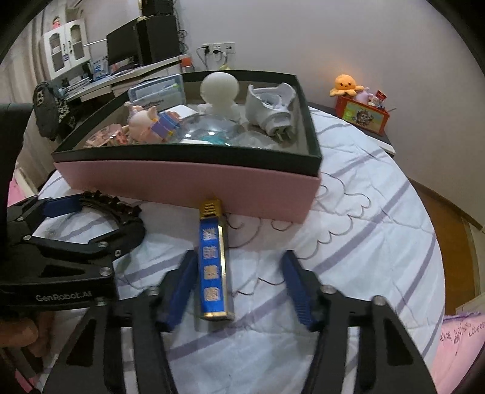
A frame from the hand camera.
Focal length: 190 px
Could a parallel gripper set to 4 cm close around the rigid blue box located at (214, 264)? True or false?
True
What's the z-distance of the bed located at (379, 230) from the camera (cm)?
The bed located at (379, 230) sits 12.4 cm from the camera.
